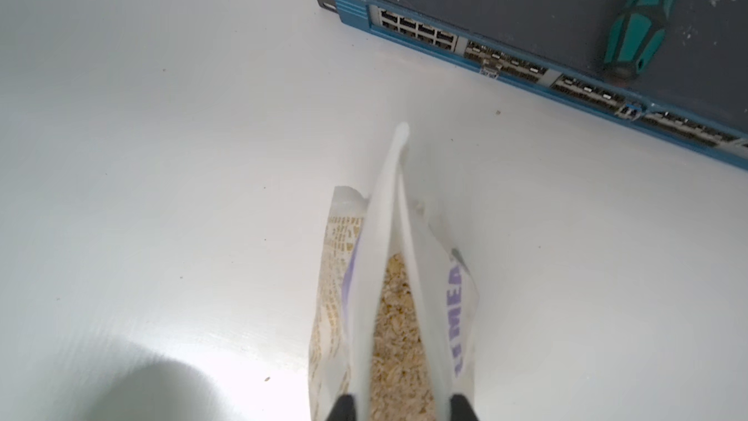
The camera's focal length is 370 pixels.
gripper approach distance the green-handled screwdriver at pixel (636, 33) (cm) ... 17.6
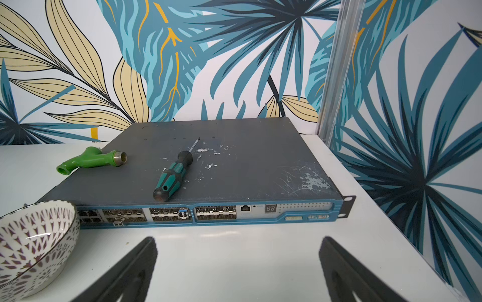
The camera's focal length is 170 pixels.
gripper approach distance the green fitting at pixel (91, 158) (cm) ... 19.9
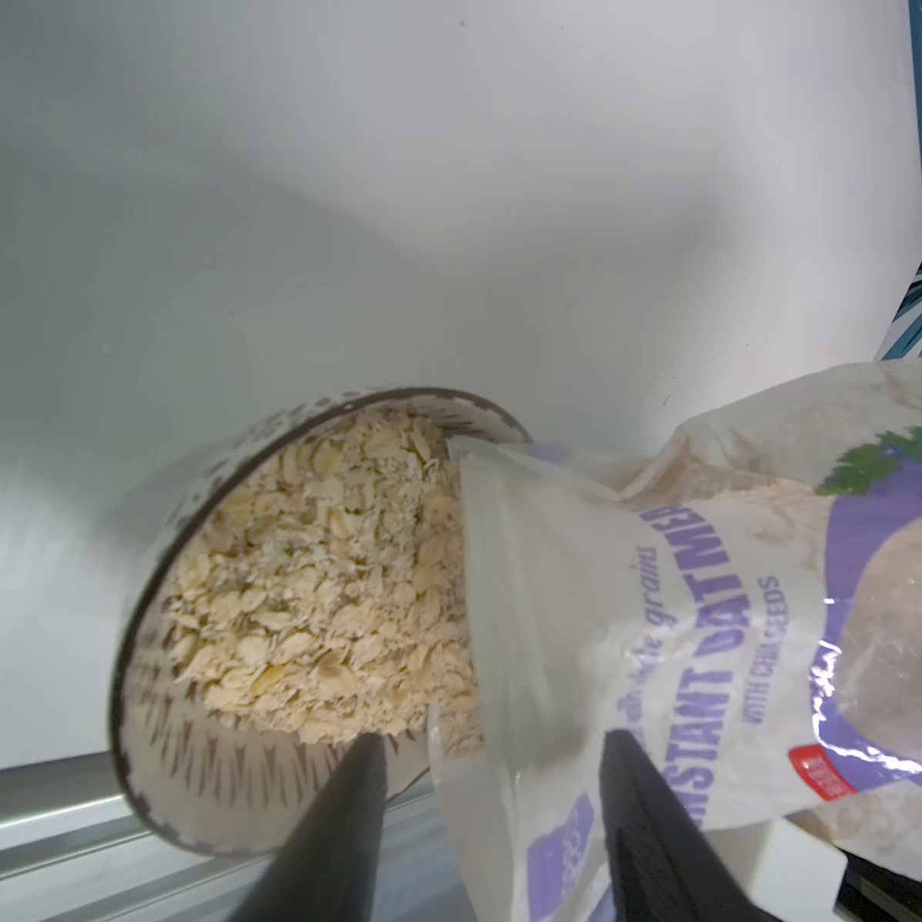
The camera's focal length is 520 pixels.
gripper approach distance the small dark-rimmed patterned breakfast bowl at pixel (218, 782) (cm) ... 1.6
